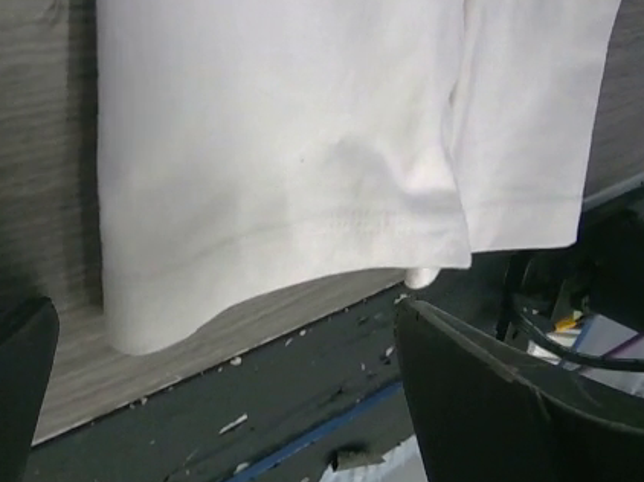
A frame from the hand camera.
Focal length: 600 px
With respect to the gripper, is the white fabric located at (350, 60) located on the left or on the right?
(1) left
(2) right
2

What's the z-distance of the white fabric located at (350, 60) from the camera?
(1) 17.1 cm
(2) 26.3 cm
1

